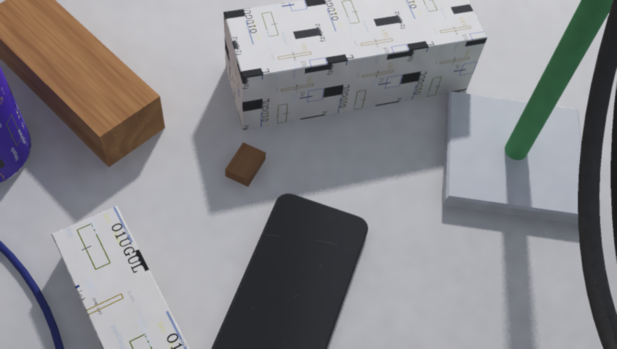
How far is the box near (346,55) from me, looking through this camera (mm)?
594
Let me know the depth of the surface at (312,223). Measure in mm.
582
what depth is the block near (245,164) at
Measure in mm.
604
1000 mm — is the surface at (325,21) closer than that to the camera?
yes
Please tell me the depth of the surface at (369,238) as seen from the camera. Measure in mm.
588
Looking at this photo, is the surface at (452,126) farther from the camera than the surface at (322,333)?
yes
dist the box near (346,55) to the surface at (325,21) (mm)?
39
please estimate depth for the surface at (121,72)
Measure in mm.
603
